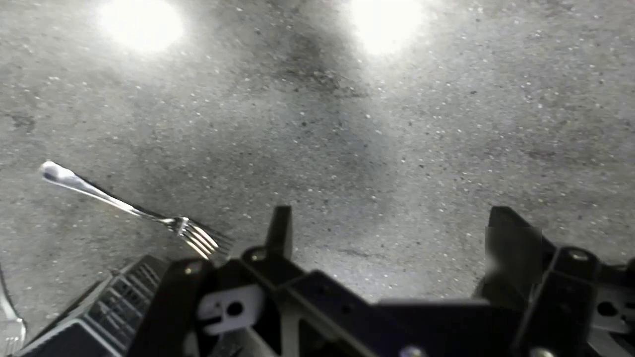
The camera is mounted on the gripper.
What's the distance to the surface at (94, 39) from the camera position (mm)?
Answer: 342
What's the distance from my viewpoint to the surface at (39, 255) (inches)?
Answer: 15.8
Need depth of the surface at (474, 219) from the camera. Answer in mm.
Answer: 402
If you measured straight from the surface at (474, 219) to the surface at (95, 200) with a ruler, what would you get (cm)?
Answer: 40.8
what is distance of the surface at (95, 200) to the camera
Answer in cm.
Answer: 38.5
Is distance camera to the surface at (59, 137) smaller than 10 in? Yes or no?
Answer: no
